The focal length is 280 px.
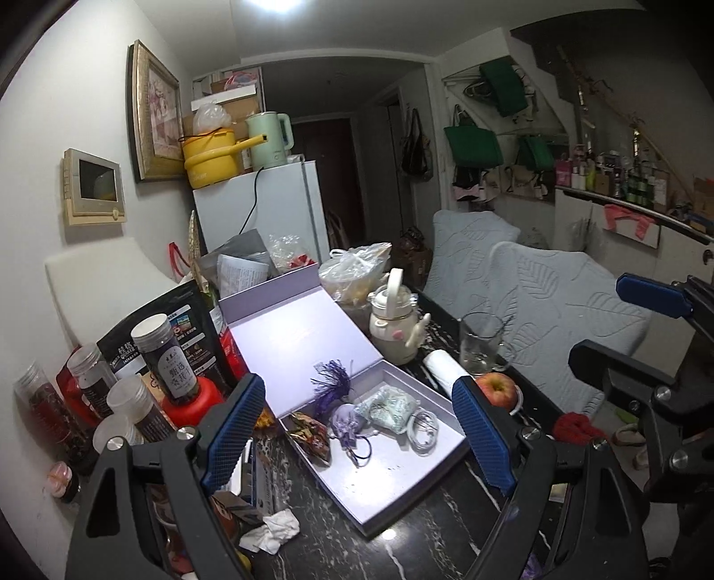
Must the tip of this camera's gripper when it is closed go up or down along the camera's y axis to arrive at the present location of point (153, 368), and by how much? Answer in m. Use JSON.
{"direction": "down", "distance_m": 0.049}

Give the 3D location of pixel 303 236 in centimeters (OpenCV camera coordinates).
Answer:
(-21.5, -26.9, 109.0)

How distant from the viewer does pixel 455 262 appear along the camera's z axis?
0.977 metres

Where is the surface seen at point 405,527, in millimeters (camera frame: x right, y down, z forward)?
(65, 292, 261)

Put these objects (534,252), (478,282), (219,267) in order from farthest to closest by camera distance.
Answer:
1. (478,282)
2. (219,267)
3. (534,252)

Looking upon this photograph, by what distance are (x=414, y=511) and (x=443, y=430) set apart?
0.146 meters

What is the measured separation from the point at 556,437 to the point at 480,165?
75.08 inches

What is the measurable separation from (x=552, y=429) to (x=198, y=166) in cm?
125.2

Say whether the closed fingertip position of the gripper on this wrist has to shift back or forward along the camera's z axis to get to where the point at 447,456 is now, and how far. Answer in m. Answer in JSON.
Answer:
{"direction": "forward", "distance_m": 0.172}

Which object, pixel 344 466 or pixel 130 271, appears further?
pixel 130 271

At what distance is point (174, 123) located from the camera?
74.0 centimetres

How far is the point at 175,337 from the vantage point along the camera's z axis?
295 millimetres

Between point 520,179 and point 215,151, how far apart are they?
2.355 m

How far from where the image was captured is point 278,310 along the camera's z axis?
53.9 centimetres

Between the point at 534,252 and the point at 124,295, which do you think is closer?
the point at 124,295

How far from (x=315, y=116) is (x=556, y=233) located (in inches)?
132.49

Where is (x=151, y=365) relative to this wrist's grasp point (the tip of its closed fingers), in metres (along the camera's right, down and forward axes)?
(-0.253, 0.044, 0.133)

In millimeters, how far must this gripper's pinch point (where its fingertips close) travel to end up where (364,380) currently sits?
370

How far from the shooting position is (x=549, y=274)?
0.514 meters

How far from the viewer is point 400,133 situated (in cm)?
258.9

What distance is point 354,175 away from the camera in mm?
3657

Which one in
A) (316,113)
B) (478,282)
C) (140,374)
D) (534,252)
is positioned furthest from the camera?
(316,113)

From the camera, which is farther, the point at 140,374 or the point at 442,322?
the point at 442,322

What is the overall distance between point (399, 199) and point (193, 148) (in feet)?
8.604

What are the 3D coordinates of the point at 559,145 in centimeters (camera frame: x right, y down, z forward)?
(165.6, -127.0, 148.8)

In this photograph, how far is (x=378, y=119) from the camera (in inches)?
111.44

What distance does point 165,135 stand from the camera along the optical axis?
0.665m
